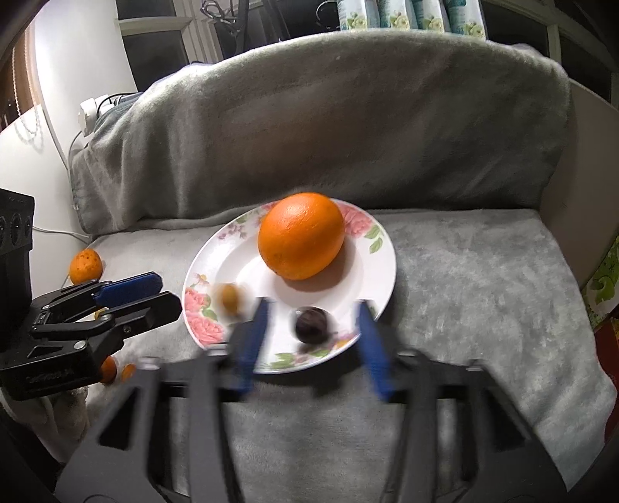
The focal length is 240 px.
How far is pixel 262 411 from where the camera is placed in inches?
5.08

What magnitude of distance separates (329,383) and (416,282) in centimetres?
10.5

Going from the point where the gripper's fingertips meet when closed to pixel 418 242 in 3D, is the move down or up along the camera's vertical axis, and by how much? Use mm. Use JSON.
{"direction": "up", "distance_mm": 38}

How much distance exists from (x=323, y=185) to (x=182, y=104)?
0.19m

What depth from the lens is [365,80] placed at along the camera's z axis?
169mm

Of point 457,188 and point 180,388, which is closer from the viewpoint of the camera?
point 180,388

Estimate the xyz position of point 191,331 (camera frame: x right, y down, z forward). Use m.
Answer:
(-0.089, 0.065, 0.153)

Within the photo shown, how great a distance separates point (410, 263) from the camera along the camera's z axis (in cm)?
19.6

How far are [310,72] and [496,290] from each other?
0.810 feet

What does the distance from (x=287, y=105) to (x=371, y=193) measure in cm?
12.7

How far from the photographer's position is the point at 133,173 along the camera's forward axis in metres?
0.26

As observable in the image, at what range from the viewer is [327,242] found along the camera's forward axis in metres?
0.18

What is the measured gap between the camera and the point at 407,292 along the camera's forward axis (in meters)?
0.18

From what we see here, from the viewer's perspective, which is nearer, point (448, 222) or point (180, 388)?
point (180, 388)

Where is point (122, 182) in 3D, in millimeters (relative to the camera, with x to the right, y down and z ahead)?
(-295, -96, 276)

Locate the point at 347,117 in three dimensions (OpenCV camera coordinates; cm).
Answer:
(3.4, -11.8, 19.8)

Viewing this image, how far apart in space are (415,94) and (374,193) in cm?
11.6

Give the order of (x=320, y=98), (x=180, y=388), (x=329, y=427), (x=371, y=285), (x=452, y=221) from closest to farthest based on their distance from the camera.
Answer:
(x=180, y=388), (x=329, y=427), (x=371, y=285), (x=320, y=98), (x=452, y=221)

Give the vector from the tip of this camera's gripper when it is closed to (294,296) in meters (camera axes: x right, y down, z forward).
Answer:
(-0.014, 0.007, 0.066)

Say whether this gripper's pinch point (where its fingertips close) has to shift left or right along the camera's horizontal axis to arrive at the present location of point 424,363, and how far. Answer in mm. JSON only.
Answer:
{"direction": "right", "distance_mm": 39}

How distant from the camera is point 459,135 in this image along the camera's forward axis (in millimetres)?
181

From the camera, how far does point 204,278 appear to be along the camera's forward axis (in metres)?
0.20

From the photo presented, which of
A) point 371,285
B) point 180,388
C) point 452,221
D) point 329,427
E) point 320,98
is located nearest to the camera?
point 180,388

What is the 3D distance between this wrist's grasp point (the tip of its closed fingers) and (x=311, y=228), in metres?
0.06

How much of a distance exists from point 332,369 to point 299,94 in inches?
8.97

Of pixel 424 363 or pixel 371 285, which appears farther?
pixel 371 285

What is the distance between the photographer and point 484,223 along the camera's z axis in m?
0.20
